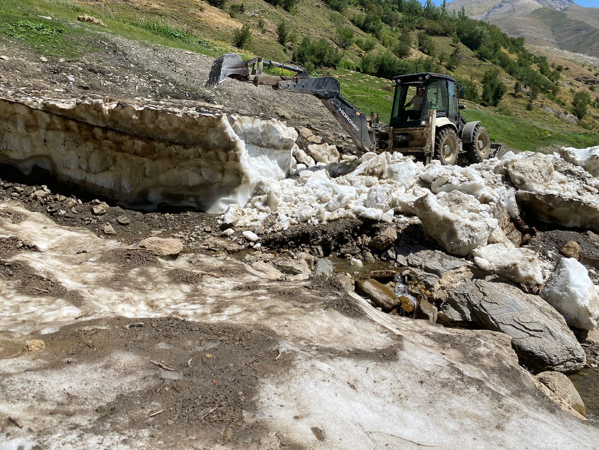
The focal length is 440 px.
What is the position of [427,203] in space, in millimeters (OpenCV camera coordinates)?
(2027, -341, 6984)

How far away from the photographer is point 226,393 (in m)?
2.56

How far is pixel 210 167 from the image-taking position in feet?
26.3

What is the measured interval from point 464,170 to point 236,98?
6.01 meters

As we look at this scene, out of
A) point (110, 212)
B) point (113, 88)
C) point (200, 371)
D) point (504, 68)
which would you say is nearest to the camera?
point (200, 371)

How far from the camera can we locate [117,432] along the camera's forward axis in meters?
2.15

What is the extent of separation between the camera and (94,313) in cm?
359

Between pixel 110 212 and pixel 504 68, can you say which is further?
pixel 504 68

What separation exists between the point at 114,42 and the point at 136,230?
6694 mm

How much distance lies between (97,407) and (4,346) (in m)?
0.89

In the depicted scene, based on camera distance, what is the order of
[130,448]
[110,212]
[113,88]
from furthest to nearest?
[113,88], [110,212], [130,448]

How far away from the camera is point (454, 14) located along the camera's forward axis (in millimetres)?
62250

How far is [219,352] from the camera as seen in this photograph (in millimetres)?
2979

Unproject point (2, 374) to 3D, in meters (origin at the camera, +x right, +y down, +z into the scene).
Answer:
(-1.60, 0.81, 2.38)

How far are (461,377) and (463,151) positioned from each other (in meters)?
8.41

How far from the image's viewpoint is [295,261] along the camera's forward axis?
260 inches

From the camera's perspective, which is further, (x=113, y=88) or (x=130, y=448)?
(x=113, y=88)

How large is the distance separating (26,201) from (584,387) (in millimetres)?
7977

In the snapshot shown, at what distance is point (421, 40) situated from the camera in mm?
43031

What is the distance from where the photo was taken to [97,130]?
24.3ft

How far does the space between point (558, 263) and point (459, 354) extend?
3.55 m

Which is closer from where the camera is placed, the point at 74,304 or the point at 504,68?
the point at 74,304

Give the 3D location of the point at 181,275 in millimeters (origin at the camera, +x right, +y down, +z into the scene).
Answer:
(-1298, 560, 4863)
